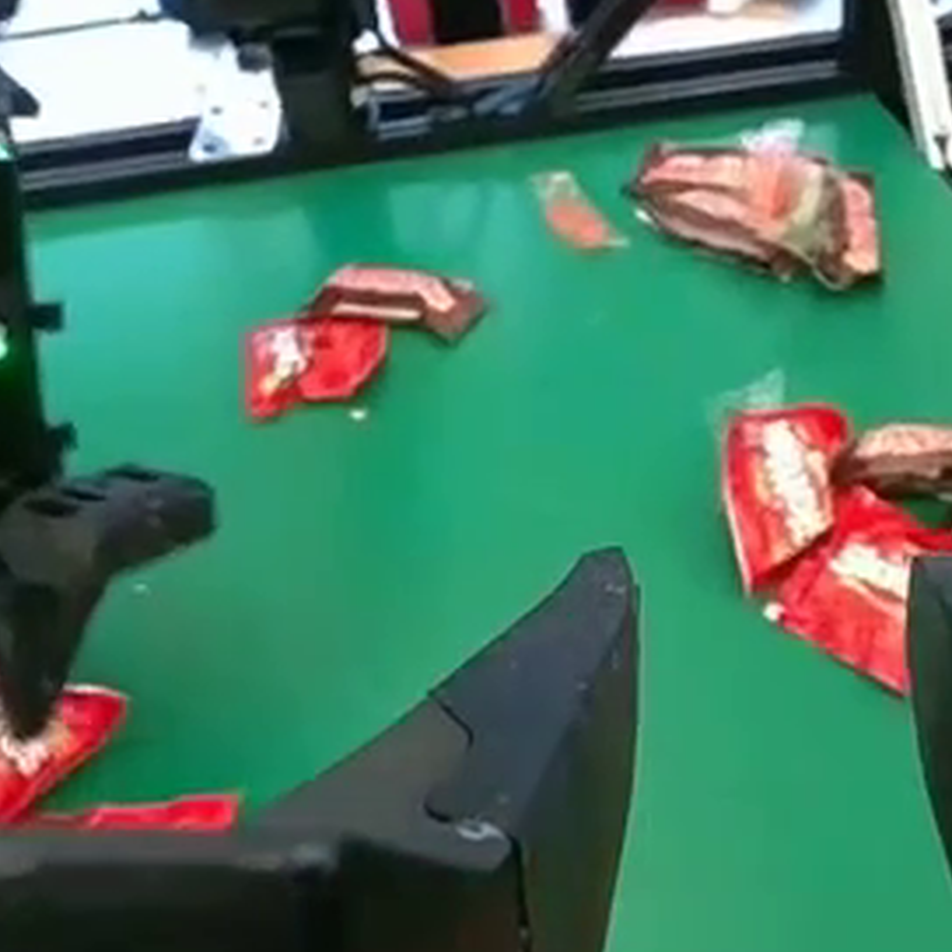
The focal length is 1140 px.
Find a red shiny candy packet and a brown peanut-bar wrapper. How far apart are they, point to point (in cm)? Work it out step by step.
Red shiny candy packet: at (782, 442), depth: about 45.0 cm
Brown peanut-bar wrapper: at (393, 295), depth: about 58.0 cm
Gap across the image: about 19.5 cm
Depth gap = 58.0 - 45.0 = 13.0 cm
Total distance = sqrt(gap across the image^2 + depth gap^2) = sqrt(19.5^2 + 13.0^2) = 23.4 cm
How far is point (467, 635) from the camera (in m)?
0.432
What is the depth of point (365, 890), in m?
0.040
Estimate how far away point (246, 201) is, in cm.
69.3
